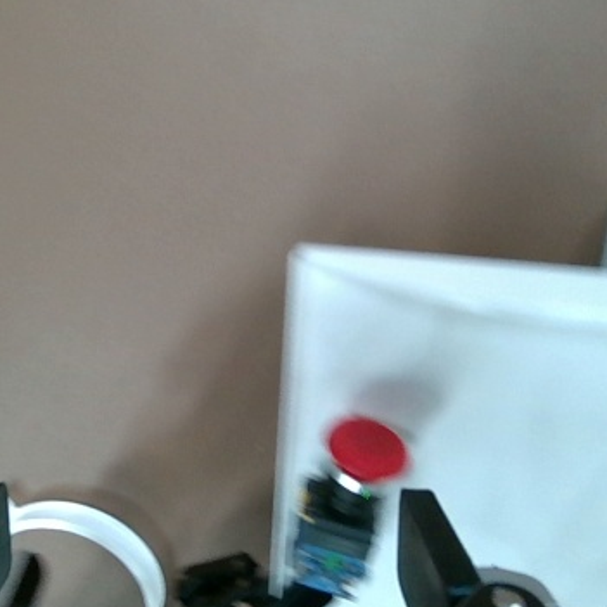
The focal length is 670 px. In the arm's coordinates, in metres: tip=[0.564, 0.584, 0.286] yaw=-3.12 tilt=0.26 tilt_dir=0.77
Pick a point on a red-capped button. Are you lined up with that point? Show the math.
Red-capped button: at (365, 448)
Where the gripper would land: (318, 225)
Offset right in the image ≈ 0.038 m
Offset up in the image ≈ -0.060 m
Image right, in the arm's axes = (cos(yaw), sin(yaw)) = (cos(-3.12), sin(-3.12)) = (-1.000, -0.022)
Image up, in the arm's axes = (-sin(yaw), cos(yaw)) = (0.022, -1.000)
Move = offset right * image right + offset up * image up = 0.038 * (-1.000, -0.022) + (-0.060) * (0.022, -1.000) = (-0.039, 0.059) m
New position = tip + move = (0.564, 0.584) + (-0.039, 0.059) = (0.525, 0.643) m
Distance to move = sqrt((-0.039)^2 + 0.059^2) = 0.071 m
Lined up (within 0.02 m)? 0.071 >= 0.02, so no
